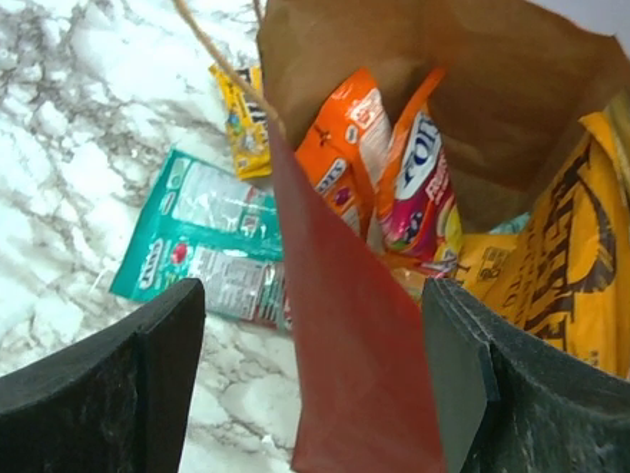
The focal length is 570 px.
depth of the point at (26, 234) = 489 mm.
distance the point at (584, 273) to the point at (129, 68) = 463 mm.
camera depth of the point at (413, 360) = 259 mm.
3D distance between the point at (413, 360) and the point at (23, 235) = 377 mm.
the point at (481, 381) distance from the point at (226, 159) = 465 mm.
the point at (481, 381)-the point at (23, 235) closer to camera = The point at (481, 381).
